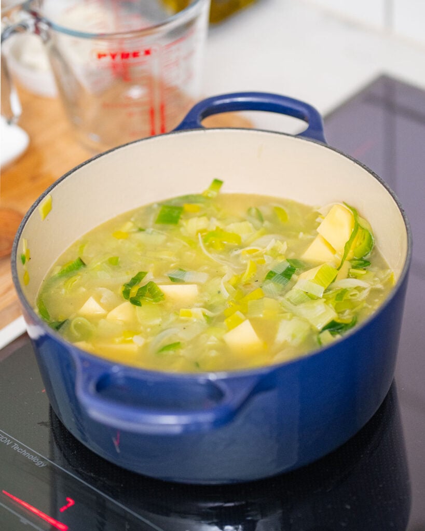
(1) The blue dutch oven less wide than 11 cm?
Options: Yes | No
Solution: No
(2) Order the potato chunk seen at (337, 226) and the blue dutch oven by distance to the camera: which is closest?
Options: the blue dutch oven | the potato chunk
Solution: the blue dutch oven
(3) real length of the green leek piece seen at (352, 236)?
Options: 6.5 cm | 10.2 cm | 4.1 cm
Solution: 4.1 cm
